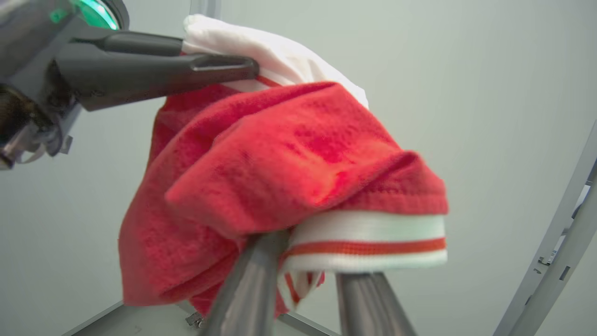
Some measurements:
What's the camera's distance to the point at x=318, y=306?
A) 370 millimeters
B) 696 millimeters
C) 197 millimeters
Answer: B)
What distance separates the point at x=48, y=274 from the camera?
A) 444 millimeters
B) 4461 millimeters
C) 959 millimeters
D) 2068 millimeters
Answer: A)
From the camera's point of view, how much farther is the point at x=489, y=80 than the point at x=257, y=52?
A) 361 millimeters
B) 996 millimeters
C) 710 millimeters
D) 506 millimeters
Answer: A)
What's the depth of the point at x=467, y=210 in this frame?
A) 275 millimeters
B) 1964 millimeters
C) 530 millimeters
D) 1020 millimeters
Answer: C)
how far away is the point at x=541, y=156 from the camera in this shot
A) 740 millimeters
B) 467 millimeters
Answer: B)
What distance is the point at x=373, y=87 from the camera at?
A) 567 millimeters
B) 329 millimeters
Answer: A)
